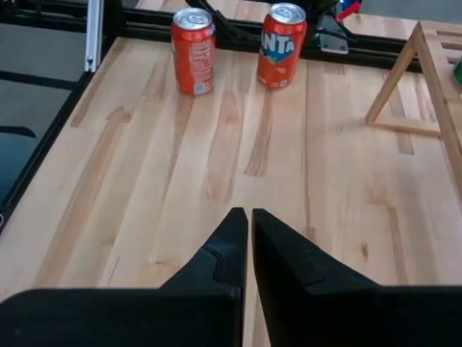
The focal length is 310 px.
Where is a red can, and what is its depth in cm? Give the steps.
Pixel: (283, 34)
Edges: (261, 42), (300, 48)
Apparent size = √((300 − 261)² + (48 − 42)²) = 39 px
Actual size ≈ 6.0 cm
Distance = focal length × actual size / apparent size = 310 × 6.0 / 39 = 47.7 cm
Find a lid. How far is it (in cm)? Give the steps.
Pixel: (192, 18)
Edges: (173, 18), (211, 18)
Apparent size = 211 − 173 = 38 px
Actual size ≈ 5.3 cm
Distance = focal length × actual size / apparent size = 310 × 5.3 / 38 = 43.2 cm
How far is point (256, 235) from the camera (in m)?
0.092
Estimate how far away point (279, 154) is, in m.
0.463
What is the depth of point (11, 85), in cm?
179.5
